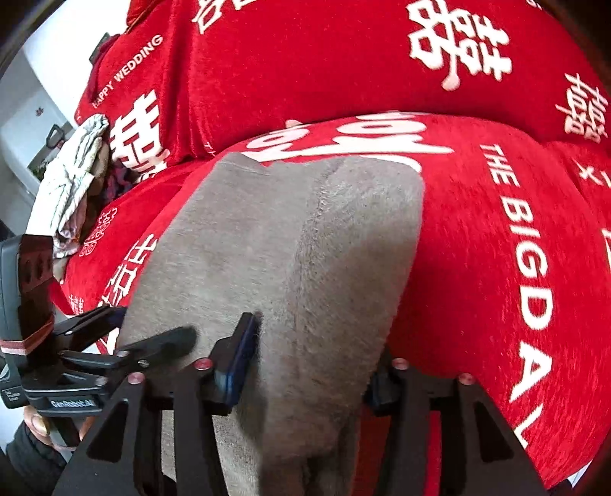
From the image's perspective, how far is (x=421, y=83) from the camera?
0.273m

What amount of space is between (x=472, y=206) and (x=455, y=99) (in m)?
0.307

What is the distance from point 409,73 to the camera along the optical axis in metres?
0.265

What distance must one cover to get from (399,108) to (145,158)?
760 mm

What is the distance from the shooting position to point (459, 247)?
131 millimetres

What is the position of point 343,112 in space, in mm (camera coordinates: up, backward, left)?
(284, -382, -85)

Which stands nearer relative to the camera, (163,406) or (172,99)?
(163,406)

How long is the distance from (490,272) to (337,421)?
0.414 ft

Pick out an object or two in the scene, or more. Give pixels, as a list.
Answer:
- garment (305, 244)

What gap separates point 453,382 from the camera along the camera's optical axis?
2.64 inches

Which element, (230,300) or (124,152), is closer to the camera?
(230,300)

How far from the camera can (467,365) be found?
3.80 inches

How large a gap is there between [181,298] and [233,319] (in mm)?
48

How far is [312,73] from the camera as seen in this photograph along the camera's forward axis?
1.055ft

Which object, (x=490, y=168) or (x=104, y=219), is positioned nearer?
(x=490, y=168)

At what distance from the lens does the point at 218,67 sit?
357mm

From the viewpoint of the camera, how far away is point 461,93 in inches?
9.96

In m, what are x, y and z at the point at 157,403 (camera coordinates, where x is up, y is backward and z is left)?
(-0.052, -0.063, 0.052)
